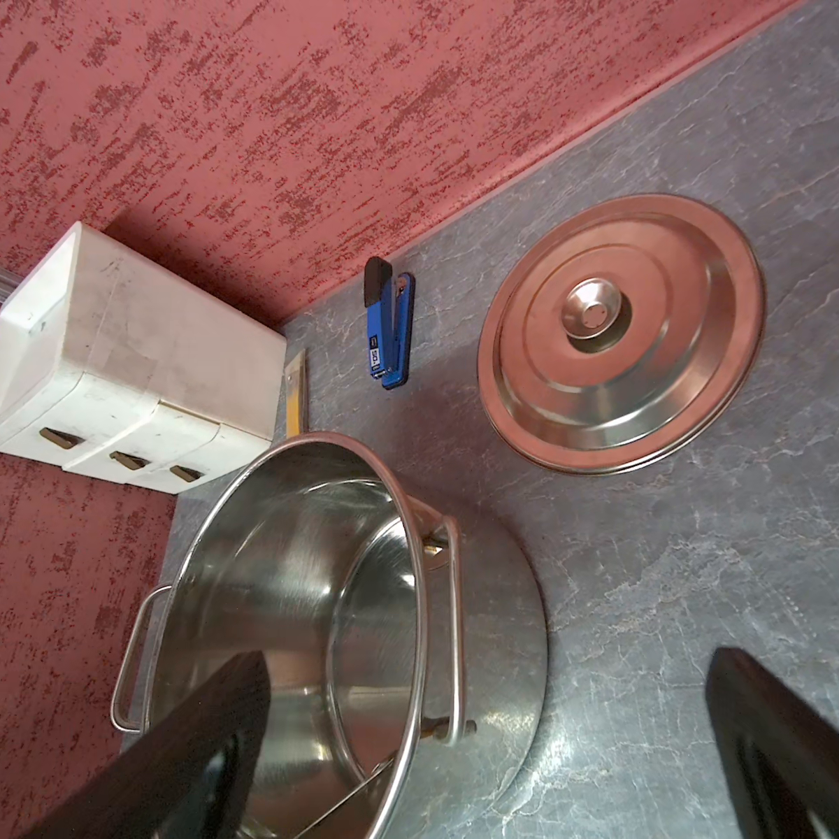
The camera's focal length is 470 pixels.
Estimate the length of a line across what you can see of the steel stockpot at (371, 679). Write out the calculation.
Physical size ~ 29.3 cm
Edges: (191, 546), (509, 782)
Size in the image = sqrt((509 - 191)**2 + (782 - 546)**2) = 396 px
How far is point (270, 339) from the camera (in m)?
0.728
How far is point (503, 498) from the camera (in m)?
0.436
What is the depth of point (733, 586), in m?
0.314
